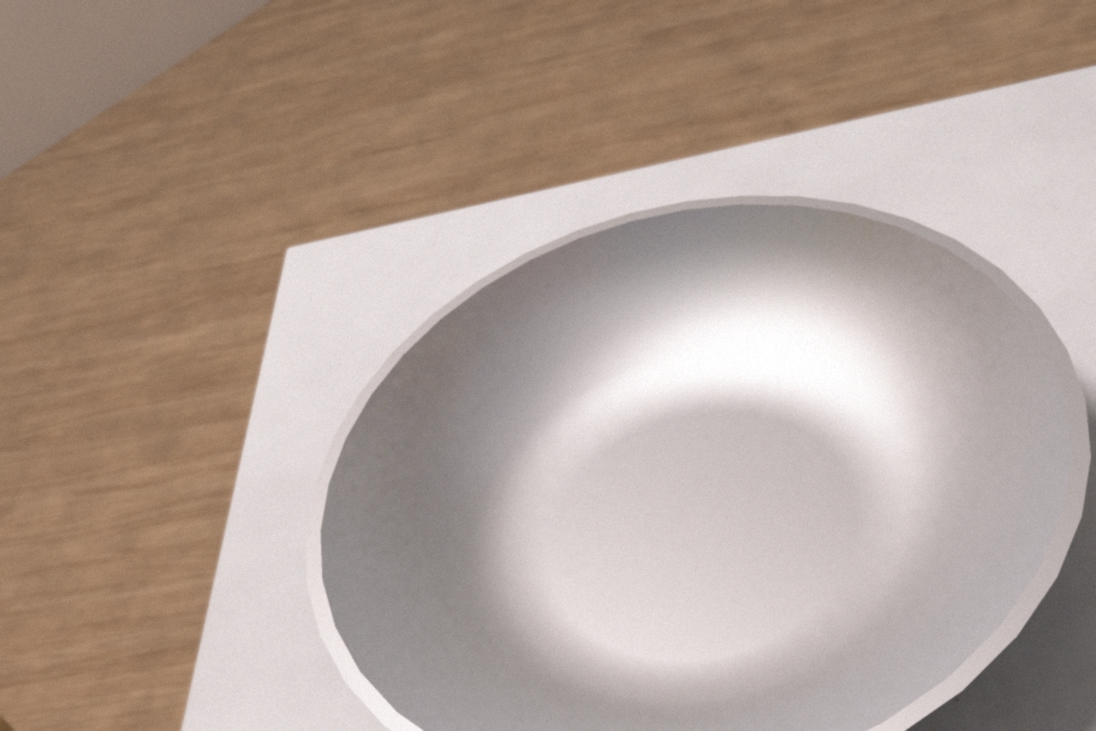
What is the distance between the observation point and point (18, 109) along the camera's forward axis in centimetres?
238.6

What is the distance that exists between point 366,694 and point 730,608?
0.069 meters

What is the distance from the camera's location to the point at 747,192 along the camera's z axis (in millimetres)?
357

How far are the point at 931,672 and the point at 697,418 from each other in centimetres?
8.8

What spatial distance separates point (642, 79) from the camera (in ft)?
6.829

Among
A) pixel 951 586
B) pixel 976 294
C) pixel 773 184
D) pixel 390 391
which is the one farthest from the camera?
pixel 773 184

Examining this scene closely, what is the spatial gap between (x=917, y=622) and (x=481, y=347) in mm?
113

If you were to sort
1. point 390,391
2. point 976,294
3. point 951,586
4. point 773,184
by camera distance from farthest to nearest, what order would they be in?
point 773,184 → point 390,391 → point 976,294 → point 951,586

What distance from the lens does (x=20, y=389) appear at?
1965mm

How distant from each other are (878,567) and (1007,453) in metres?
0.031

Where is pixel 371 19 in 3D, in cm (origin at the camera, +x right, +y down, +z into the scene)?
(-30.5, -59.7, 245.0)

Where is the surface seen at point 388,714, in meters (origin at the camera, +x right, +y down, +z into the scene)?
(-0.027, 0.059, 0.239)

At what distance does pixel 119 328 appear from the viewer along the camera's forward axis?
6.570ft

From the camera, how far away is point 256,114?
232.7 centimetres

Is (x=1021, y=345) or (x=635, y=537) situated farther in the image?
(x=635, y=537)

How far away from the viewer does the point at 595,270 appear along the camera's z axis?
31.7 centimetres

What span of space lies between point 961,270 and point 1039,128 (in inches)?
3.32

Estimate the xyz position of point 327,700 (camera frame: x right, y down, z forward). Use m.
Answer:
(-0.043, 0.066, 0.280)

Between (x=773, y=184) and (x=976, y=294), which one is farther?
(x=773, y=184)

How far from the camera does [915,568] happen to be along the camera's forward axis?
257mm

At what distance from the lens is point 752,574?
0.880ft
